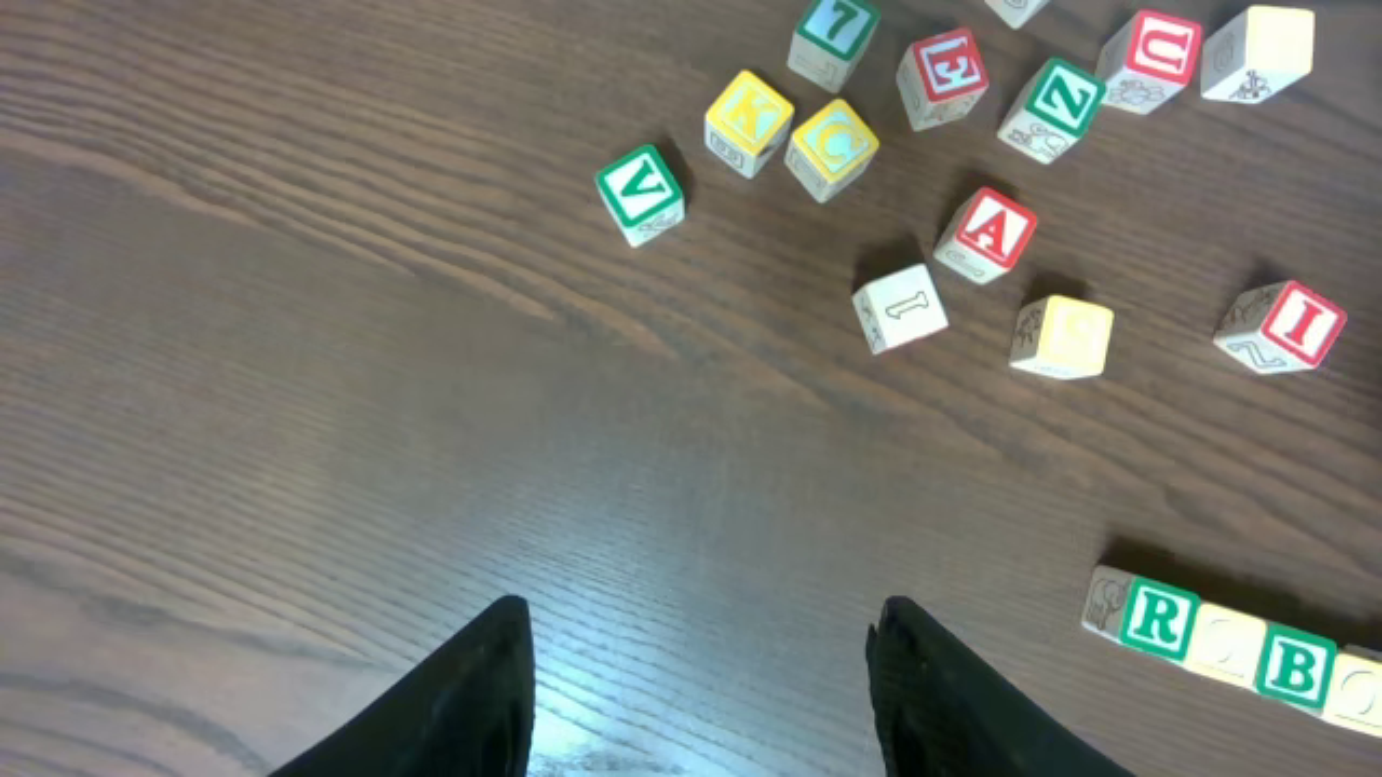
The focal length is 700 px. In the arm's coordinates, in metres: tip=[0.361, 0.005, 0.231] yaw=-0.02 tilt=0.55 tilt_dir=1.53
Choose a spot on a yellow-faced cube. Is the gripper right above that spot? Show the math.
Yellow-faced cube: at (1063, 333)
Where the gripper would land: (686, 509)
Error right in the image ≈ 0.164 m
Error up in the image ≈ 0.080 m
Image right, in the arm's axes = (cos(yaw), sin(yaw)) = (cos(-0.02), sin(-0.02)) = (1.000, -0.020)
Image up, in the arm's axes = (-sin(yaw), cos(yaw)) = (0.020, 1.000)
Move = error right · image right + error up · image up = 0.164 · (1.000, -0.020) + 0.080 · (0.020, 1.000) = (0.166, 0.077) m
New position = tip + move = (0.361, 0.005) + (0.166, 0.077) = (0.527, 0.082) m
Length of the move = √(0.166² + 0.077²) = 0.183 m
Lined up (within 0.02 m)? 0.183 ≥ 0.02, so no
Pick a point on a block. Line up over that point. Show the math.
Block: at (1283, 324)
Where the gripper would land: (686, 509)
Error right in the image ≈ 0.262 m
Error up in the image ≈ 0.085 m
Image right, in the arm's axes = (cos(yaw), sin(yaw)) = (cos(-0.02), sin(-0.02)) = (1.000, -0.020)
Image up, in the arm's axes = (-sin(yaw), cos(yaw)) = (0.020, 1.000)
Move = error right · image right + error up · image up = 0.262 · (1.000, -0.020) + 0.085 · (0.020, 1.000) = (0.264, 0.080) m
New position = tip + move = (0.361, 0.005) + (0.264, 0.080) = (0.625, 0.085) m
Length of the move = √(0.264² + 0.080²) = 0.276 m
Already lined up (within 0.02 m)? 0.276 ≥ 0.02, so no
